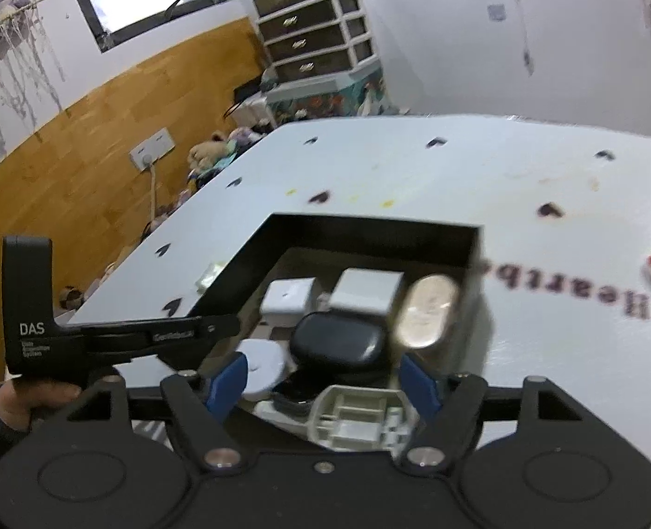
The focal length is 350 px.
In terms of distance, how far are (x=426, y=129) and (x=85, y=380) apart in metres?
0.561

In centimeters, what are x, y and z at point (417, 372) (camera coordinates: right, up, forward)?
(2.9, -3.5, 10.4)

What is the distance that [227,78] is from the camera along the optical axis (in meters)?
1.257

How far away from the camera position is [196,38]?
1.098 m

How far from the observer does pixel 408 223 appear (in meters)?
0.259

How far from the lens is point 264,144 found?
71.6 cm

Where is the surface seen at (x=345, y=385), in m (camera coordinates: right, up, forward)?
(0.013, -0.082, 0.223)

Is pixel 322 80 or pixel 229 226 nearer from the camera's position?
pixel 229 226

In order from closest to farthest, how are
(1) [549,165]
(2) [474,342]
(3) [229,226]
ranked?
(2) [474,342]
(1) [549,165]
(3) [229,226]

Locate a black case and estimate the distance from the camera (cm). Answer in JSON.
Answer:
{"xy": [338, 343], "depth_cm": 24.0}

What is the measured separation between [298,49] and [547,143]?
95.4cm

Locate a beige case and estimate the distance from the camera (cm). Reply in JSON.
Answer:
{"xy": [427, 312], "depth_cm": 22.6}

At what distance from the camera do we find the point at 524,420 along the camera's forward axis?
6.2 cm

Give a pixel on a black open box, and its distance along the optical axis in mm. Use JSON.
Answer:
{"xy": [366, 229], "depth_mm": 288}

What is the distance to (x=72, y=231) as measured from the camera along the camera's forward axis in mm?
908

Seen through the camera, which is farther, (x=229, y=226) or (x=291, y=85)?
(x=291, y=85)

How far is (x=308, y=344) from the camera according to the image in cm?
24.9

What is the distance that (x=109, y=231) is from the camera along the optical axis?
1012 millimetres

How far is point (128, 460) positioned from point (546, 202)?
0.400 m

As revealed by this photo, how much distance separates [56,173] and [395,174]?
1.030 meters
